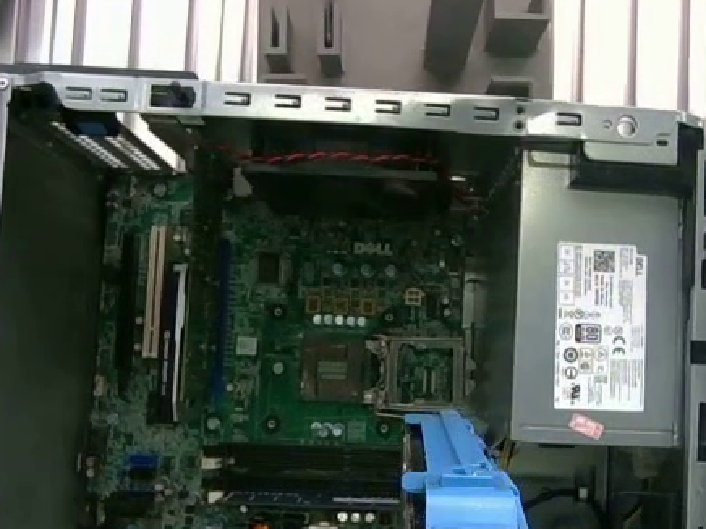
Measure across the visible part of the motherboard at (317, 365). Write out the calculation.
Physical size ≈ 24.5 cm
Edges: (97, 345), (466, 379)
Apparent size = √((466 − 97)² + (379 − 345)²) = 371 px
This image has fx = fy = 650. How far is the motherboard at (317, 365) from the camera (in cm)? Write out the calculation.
Depth = focal length × physical size ÷ apparent size = 650 × 24.5 ÷ 371 = 42.9 cm
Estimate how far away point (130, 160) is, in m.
0.401
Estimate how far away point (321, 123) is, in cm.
28.3
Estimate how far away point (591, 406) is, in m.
0.296
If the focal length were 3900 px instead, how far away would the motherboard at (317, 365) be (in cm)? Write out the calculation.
Depth = focal length × physical size ÷ apparent size = 3900 × 24.5 ÷ 371 = 257.5 cm
